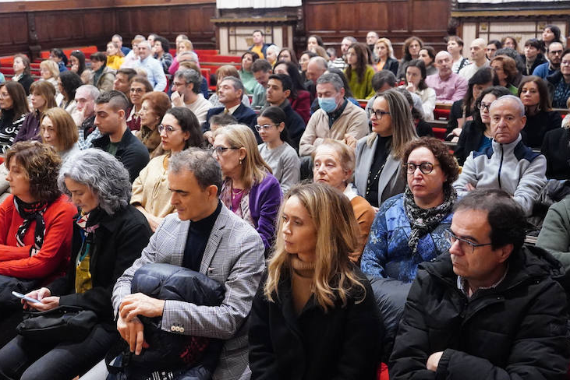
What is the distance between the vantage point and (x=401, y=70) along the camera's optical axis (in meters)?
7.58

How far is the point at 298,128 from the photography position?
16.6 feet

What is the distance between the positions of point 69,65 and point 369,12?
5.09 meters

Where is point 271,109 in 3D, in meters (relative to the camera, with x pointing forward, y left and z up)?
(3.86, 0.08, 0.48)

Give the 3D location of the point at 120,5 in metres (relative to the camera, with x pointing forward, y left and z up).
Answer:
(14.65, 3.75, 4.20)

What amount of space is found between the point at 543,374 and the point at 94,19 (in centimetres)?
1439

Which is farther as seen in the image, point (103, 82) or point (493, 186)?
point (103, 82)

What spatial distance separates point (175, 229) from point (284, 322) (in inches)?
25.4

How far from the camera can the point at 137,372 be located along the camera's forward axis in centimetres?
229

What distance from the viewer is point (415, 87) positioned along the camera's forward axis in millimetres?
6508

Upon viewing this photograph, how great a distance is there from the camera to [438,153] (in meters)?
2.54

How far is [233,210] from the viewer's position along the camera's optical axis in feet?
10.3

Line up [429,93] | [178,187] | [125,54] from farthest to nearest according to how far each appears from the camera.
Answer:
[125,54], [429,93], [178,187]

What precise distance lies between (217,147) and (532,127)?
208cm

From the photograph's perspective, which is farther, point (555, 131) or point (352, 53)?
point (352, 53)

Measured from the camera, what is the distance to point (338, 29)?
38.2 feet

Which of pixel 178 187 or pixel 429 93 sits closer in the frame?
pixel 178 187

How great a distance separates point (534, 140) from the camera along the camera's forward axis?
4.04 m

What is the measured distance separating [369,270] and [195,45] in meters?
11.8

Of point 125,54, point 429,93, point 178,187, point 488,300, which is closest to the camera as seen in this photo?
point 488,300

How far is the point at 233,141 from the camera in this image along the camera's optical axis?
3047mm

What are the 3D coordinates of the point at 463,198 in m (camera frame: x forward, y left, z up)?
(1.93, -0.51, -0.02)

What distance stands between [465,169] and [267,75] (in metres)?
3.16
